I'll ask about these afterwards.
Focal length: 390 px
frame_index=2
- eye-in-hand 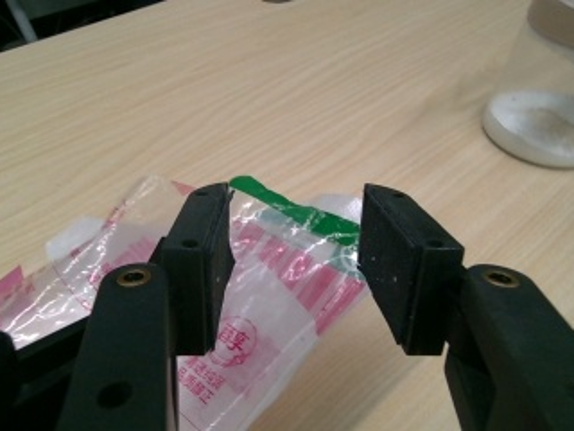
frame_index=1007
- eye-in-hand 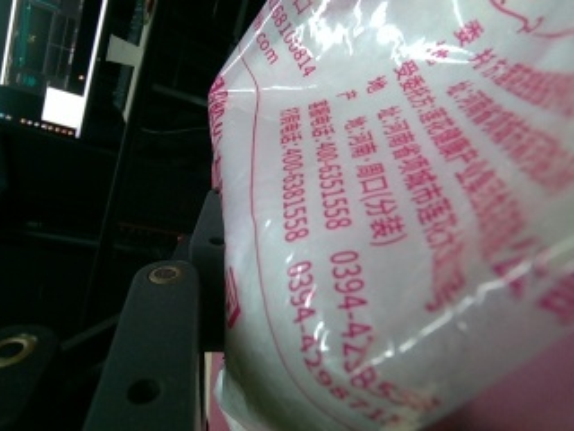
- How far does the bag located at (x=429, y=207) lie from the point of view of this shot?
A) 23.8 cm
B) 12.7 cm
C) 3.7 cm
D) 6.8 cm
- D
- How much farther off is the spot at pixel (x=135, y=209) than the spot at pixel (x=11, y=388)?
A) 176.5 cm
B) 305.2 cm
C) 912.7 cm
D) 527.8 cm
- A
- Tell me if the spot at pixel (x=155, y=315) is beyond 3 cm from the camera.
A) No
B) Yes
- B
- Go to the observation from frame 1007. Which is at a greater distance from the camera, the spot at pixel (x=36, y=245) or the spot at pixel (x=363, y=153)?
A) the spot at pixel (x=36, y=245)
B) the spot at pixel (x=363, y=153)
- A
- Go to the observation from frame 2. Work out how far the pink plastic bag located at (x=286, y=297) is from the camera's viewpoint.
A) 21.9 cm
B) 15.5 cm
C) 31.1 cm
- B
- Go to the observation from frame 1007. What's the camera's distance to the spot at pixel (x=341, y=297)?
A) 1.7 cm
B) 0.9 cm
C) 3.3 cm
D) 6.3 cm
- D
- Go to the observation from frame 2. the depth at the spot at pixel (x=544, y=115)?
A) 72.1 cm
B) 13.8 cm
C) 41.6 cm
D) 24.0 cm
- D
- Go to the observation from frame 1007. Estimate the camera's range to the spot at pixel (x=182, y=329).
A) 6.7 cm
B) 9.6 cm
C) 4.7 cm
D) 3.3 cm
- A
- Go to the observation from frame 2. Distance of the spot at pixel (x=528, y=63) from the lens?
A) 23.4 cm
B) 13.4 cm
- A
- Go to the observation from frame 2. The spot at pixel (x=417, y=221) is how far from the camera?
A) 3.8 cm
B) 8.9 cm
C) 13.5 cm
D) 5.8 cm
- B
